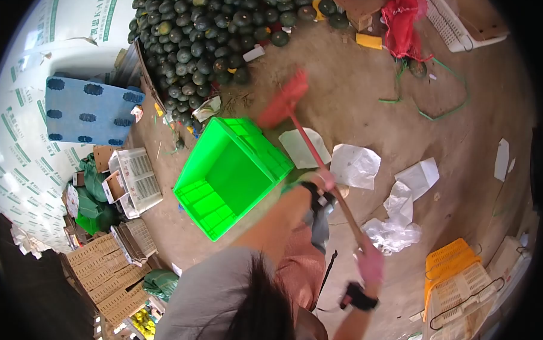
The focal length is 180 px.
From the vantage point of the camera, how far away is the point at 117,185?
4.319 feet

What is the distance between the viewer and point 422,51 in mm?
469

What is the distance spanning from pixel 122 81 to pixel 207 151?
4.854 ft

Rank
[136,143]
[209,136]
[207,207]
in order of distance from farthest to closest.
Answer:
[136,143]
[207,207]
[209,136]

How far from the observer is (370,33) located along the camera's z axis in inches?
24.51

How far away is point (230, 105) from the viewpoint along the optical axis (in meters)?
1.052

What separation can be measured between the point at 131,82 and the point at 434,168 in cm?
248.5

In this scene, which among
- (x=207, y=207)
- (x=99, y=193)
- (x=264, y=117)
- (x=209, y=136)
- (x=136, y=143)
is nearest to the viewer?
(x=209, y=136)

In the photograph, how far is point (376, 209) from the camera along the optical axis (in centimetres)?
87.2

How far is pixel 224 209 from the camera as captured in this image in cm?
120.1

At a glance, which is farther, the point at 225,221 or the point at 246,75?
the point at 225,221

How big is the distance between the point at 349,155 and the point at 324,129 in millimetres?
186

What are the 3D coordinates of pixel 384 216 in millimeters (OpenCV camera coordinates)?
(624, 252, 850)

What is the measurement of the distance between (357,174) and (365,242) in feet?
1.741

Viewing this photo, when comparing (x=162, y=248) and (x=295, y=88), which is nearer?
(x=295, y=88)

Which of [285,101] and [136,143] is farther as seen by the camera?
[136,143]

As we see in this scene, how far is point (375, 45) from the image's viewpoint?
623 mm

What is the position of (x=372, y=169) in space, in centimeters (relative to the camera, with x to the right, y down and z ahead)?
(51.6, 0.0, 83.1)

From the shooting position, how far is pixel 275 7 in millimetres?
708

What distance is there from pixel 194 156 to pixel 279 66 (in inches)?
25.97

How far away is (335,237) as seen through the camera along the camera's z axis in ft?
3.407

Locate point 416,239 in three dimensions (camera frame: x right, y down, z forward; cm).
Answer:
(80.1, 37.5, 71.3)

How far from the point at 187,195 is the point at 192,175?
14.3 centimetres
